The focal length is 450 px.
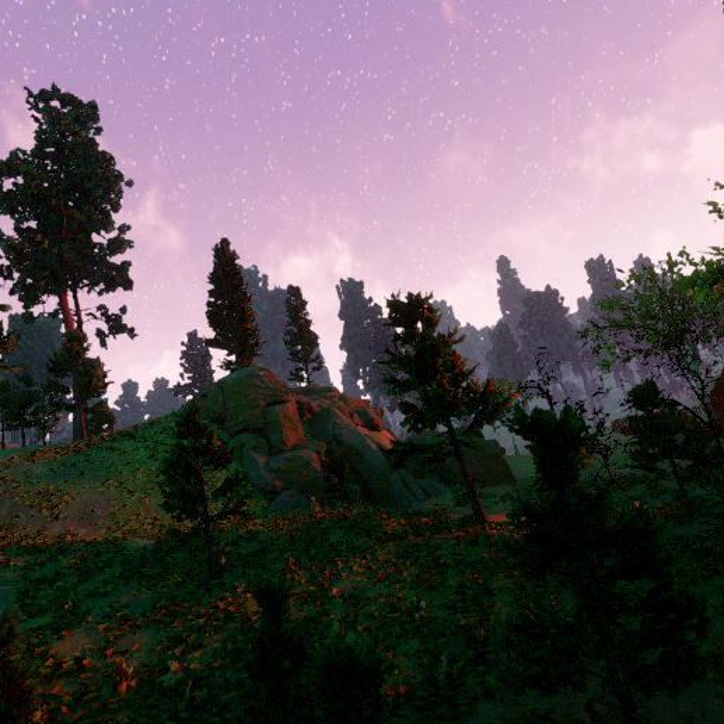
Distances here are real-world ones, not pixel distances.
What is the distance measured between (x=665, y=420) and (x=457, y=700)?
15.4 meters

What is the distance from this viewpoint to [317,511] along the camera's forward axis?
78.2 feet

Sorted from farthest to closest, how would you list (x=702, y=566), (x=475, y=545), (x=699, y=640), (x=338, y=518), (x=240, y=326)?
1. (x=240, y=326)
2. (x=338, y=518)
3. (x=475, y=545)
4. (x=702, y=566)
5. (x=699, y=640)

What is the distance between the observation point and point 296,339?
58.8 metres

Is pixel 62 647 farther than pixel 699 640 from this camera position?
Yes

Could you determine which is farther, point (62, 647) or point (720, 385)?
point (720, 385)

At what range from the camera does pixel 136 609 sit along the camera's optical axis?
14301 millimetres

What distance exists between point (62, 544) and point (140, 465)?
9828mm

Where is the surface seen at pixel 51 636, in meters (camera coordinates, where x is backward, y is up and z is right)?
(-12.96, -7.58, -8.61)

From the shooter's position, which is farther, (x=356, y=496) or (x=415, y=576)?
(x=356, y=496)

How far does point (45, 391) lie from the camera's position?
3303cm

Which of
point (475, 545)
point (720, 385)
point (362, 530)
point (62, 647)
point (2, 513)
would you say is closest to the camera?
point (62, 647)

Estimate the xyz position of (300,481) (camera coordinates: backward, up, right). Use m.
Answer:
(-28.67, -7.43, -3.84)

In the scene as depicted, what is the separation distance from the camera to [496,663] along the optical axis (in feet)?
37.3

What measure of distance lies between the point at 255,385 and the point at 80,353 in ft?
46.6

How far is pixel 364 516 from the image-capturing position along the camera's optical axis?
22647 millimetres

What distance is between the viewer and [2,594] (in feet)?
48.2

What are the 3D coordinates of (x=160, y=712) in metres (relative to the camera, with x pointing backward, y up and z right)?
(-10.67, -7.96, -4.58)

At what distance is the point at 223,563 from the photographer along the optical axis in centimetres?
1693

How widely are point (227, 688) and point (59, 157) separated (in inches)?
2346

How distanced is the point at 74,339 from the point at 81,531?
57.5 ft

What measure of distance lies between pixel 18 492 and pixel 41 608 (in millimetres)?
15820

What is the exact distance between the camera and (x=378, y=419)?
53.2 m
